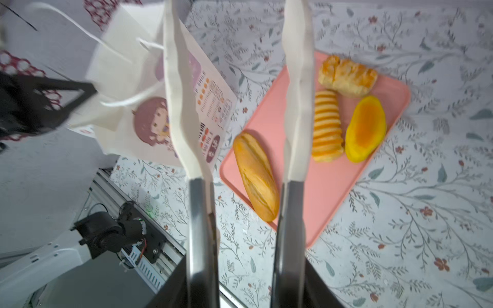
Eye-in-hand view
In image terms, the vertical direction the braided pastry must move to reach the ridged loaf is down.
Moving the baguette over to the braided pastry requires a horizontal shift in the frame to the right.
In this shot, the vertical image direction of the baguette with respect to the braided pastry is down.
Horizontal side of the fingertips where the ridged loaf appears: right
